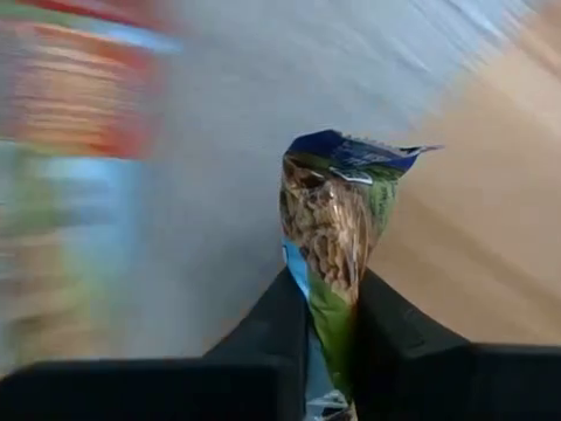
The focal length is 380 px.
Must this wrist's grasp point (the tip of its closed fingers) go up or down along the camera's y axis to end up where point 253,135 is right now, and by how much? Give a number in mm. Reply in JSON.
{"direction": "up", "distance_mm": 43}

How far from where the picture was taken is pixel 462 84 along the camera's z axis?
0.372ft

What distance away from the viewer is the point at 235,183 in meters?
0.12

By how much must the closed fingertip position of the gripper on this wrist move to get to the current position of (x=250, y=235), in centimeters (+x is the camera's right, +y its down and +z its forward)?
(-2.1, -1.1, 1.8)

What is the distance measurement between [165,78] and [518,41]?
0.11 metres

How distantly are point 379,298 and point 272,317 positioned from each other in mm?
23

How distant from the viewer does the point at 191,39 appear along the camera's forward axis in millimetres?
115

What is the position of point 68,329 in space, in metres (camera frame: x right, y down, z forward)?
(-0.077, 0.043, 0.138)

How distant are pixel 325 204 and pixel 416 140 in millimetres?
52

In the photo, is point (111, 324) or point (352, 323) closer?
point (352, 323)

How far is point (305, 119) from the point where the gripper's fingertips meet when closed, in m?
0.05

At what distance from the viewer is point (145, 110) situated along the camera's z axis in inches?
4.74

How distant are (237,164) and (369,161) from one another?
48 mm

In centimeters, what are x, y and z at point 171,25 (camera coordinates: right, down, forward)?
(-3.3, -5.6, 11.5)

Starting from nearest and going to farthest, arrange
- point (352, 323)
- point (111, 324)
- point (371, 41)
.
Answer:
point (352, 323) < point (371, 41) < point (111, 324)

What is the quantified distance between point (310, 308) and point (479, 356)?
48 mm

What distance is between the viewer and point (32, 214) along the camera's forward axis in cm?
13.0

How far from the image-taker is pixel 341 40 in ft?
0.37

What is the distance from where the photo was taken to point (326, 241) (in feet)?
0.27

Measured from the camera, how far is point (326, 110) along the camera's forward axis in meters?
0.12

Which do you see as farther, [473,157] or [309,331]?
[473,157]

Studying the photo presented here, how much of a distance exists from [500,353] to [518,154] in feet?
0.33

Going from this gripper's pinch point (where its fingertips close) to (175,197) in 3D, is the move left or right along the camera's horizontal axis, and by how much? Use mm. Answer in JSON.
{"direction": "left", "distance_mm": 45}

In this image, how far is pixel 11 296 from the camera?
137 millimetres

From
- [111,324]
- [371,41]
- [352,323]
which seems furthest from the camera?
[111,324]

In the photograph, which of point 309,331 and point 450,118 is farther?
point 450,118

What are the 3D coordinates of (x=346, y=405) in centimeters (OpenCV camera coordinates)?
(1.4, 4.2, 8.3)
